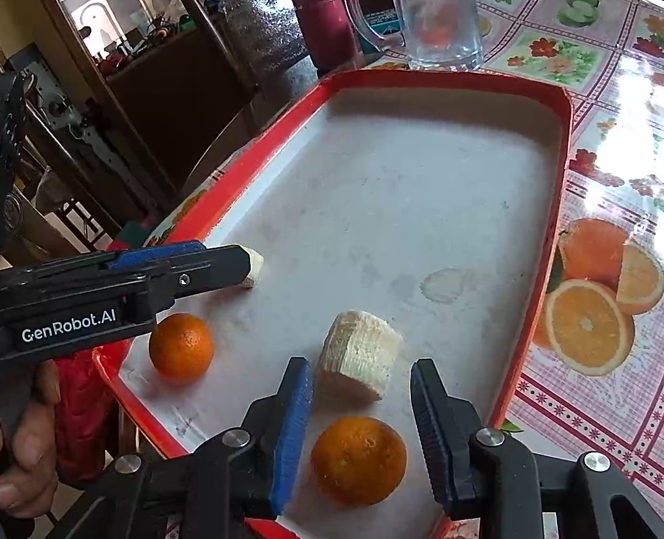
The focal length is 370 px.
Ranking the spot at pixel (550,334) and the spot at pixel (258,455) by distance from the camera, which comes out farther?
spot at pixel (550,334)
What's the camera depth reading for the spot at pixel (473,99) (centimetres)? Number only.
24.3
How far is the spot at pixel (166,250) away from the spot at pixel (558,103) (centimetres)? Number only.
26.9
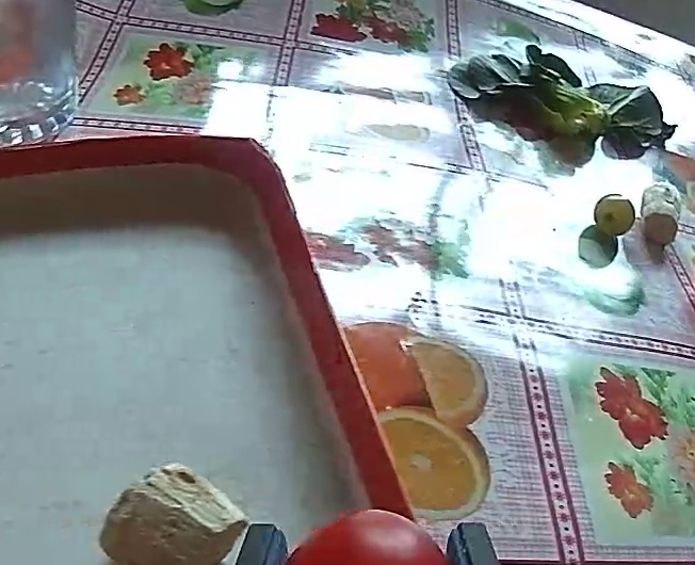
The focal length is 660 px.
Ranking the spot at pixel (192,109) and the spot at pixel (22,385) by distance from the camera, which comes out farther?
spot at pixel (192,109)
What's the camera depth reading for the spot at pixel (532,465) (centimetres)? Number only.
23.2
How far is the spot at pixel (532,465) away from the spot at pixel (574,369) (centimetres)? Number only.
6.1
